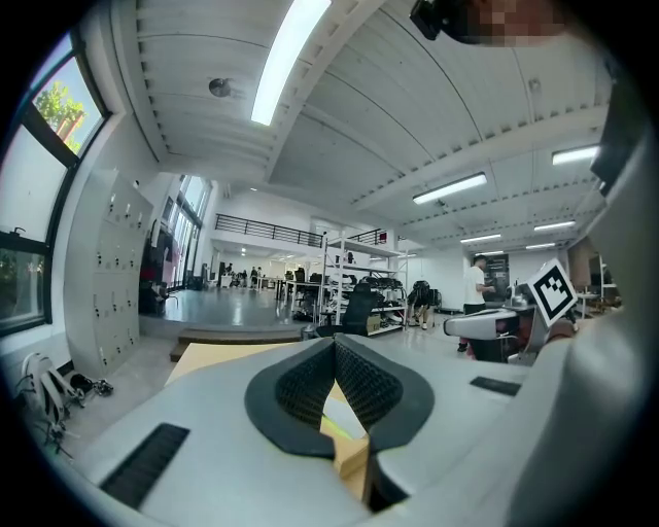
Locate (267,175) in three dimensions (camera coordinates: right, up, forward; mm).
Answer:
(-982, 1356, 2115)

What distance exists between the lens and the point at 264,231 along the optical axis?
421.2 centimetres

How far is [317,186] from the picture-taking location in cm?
267.1

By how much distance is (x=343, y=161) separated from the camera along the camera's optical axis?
6.512 ft

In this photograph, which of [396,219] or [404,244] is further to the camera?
[404,244]

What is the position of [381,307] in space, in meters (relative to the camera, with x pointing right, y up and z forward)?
(0.998, -0.874, 2.920)

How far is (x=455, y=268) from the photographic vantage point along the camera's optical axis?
445.7 centimetres

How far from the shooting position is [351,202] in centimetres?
315.8

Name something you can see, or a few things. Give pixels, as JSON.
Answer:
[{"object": "box", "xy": [347, 449]}]

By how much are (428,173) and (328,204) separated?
6.048 feet

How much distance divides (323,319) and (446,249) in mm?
4885

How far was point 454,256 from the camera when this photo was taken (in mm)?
4522

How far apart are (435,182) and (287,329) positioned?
3463 millimetres

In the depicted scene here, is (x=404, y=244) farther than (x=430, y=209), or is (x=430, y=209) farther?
(x=404, y=244)

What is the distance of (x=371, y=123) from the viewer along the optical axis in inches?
52.23

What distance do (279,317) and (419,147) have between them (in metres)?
3.548

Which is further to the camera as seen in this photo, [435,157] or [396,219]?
[396,219]

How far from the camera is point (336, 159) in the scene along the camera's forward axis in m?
1.955
